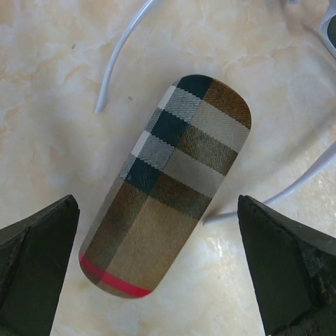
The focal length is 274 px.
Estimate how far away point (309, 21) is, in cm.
18.6
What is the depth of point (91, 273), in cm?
17.9
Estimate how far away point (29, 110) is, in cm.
20.8
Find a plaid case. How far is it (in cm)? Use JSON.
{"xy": [166, 190], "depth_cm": 16.5}
